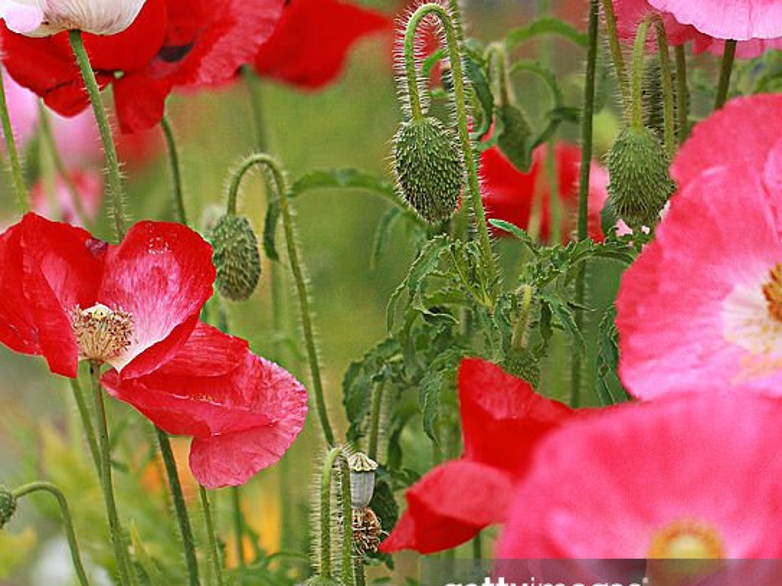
how wide is the unopened bud at (x=429, y=169), more than 3 centimeters?
Answer:
No.
How far off is the unopened bud at (x=429, y=169) from the red poppy flower at (x=481, y=464)? Give it in cm. Roughly is fine.
Answer:
9 centimeters.
How long is the unopened bud at (x=429, y=169) in actual size? Give it in cm. Roughly is fine.
Answer:
2 centimeters.
